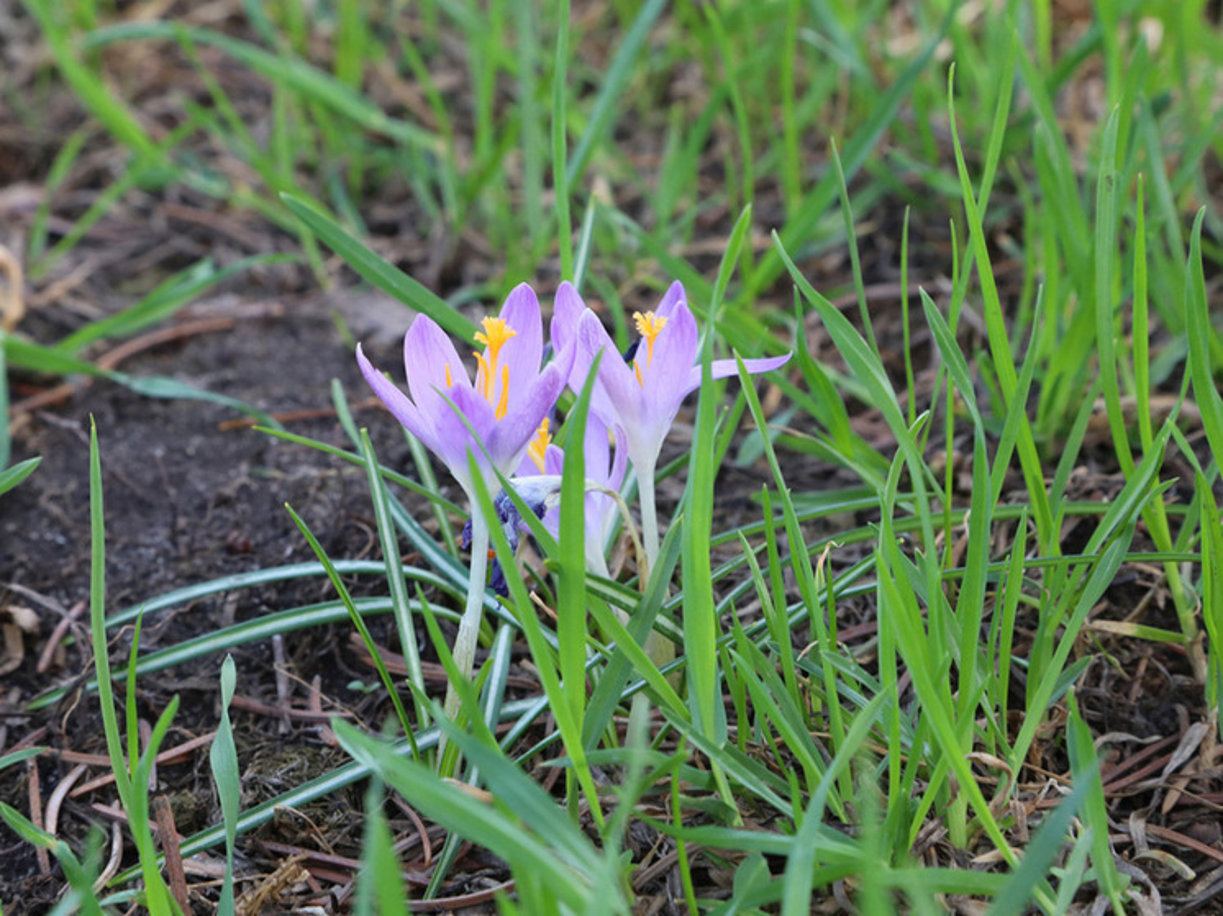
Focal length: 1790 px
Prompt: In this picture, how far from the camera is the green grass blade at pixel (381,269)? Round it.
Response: Approximately 0.35 m.

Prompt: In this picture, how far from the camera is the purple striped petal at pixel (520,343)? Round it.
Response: Approximately 0.30 m.

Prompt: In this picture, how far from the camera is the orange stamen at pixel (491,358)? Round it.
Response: Approximately 0.30 m.

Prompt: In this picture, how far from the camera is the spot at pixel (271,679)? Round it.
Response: Approximately 0.37 m.

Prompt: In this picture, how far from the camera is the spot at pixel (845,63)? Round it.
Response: Approximately 0.51 m.

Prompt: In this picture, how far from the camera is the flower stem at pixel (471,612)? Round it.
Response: Approximately 0.30 m.

